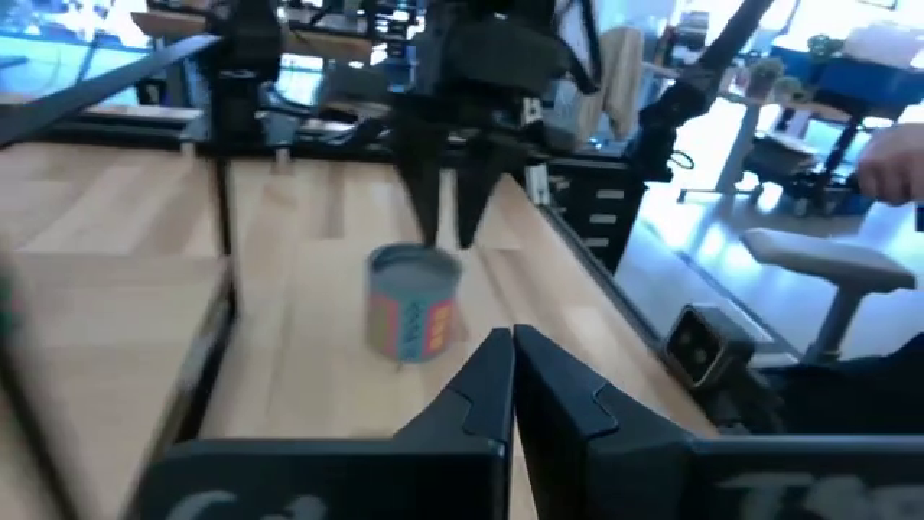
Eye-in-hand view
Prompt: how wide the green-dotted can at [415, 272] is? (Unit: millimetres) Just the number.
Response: 58

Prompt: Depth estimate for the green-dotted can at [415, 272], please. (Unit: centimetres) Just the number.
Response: 31

